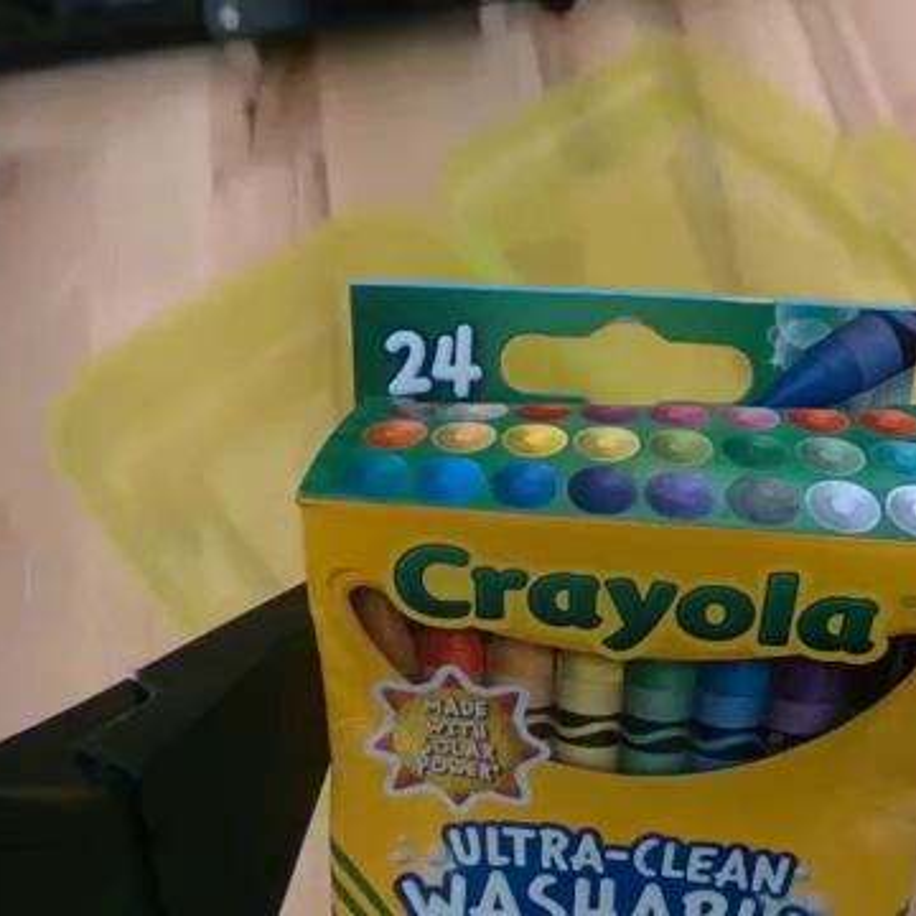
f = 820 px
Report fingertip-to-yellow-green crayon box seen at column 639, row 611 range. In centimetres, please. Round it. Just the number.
3

